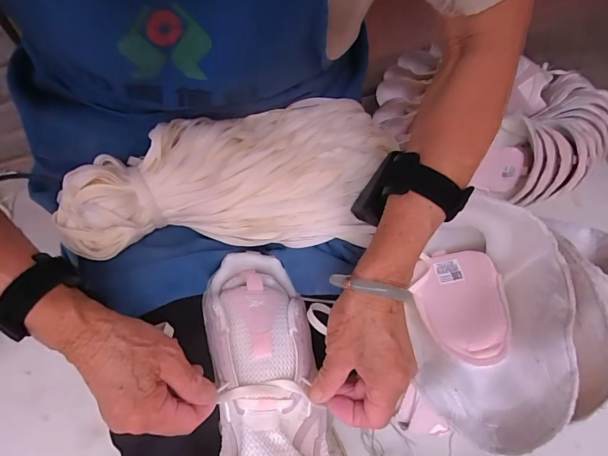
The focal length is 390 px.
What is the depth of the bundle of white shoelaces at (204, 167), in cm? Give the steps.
Edge pixels: (63, 182), (378, 167)
Physical size ≈ 30.3 cm
Size in pixels = √((378 - 63)² + (182 - 167)²) = 315 px
Depth = focal length · physical size / size in pixels = 390 · 30.3 / 315 = 37.5 cm
